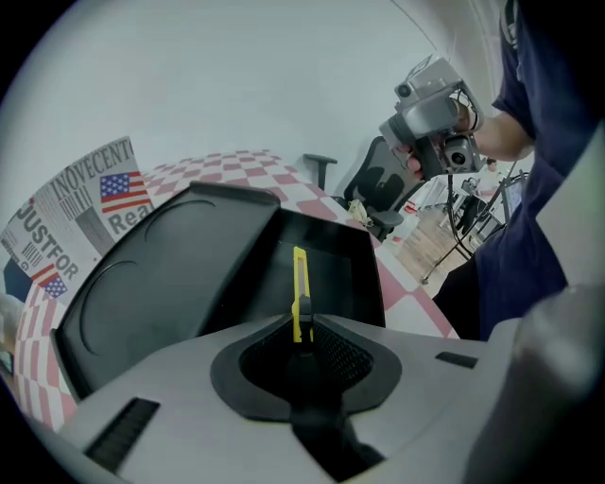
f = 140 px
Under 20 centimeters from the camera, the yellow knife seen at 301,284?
yes

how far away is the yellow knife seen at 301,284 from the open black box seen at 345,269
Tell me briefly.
approx 8.6 centimeters

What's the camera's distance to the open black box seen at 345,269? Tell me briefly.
Estimated at 18.4 centimeters.

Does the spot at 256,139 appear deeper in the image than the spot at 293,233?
yes

